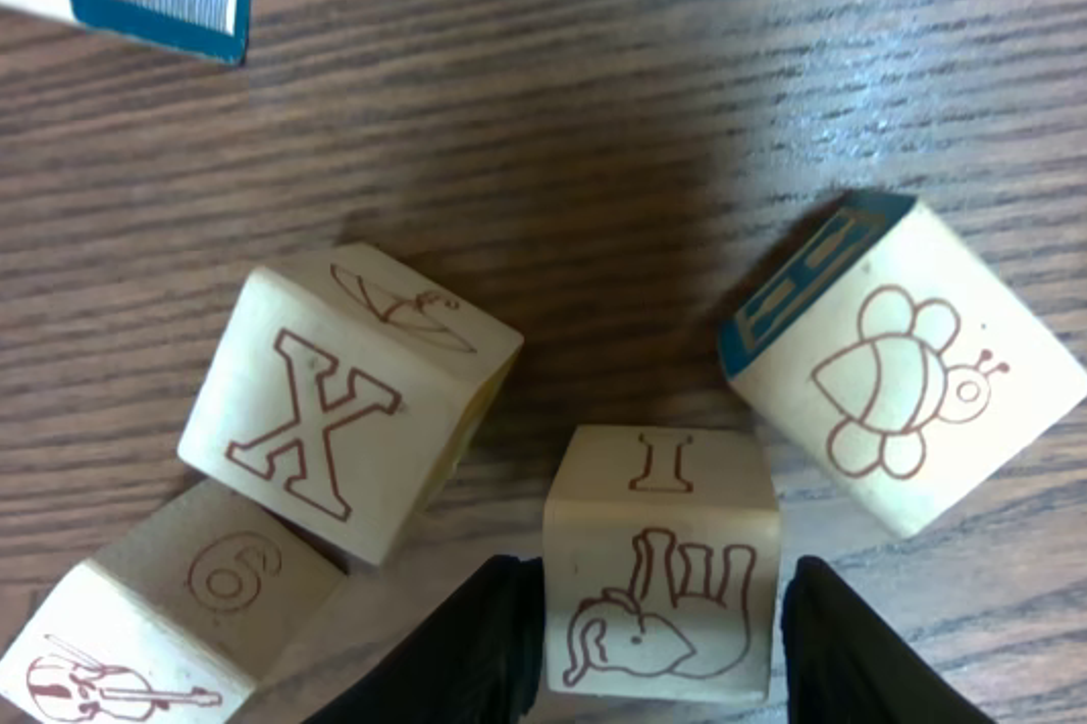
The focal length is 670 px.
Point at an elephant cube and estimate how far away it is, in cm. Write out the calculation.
Location: (661, 572)
Opposite edges: (543, 558), (778, 568)
Size in the image = √((778 - 543)² + (568 - 558)²) = 235 px
Physical size ≈ 3.1 cm
Distance from the camera = focal length × physical size / size in the image = 670 × 3.1 / 235 = 8.8 cm
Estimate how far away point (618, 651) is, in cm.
9.2
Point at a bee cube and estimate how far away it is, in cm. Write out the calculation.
Location: (908, 368)
Opposite edges: (811, 457), (990, 269)
Size in the image = √((990 - 811)² + (457 - 269)²) = 260 px
Physical size ≈ 2.9 cm
Distance from the camera = focal length × physical size / size in the image = 670 × 2.9 / 260 = 7.5 cm
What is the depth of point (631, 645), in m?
0.091
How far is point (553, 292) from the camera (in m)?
0.107
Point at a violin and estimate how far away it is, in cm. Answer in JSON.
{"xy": [129, 633], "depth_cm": 9.4}
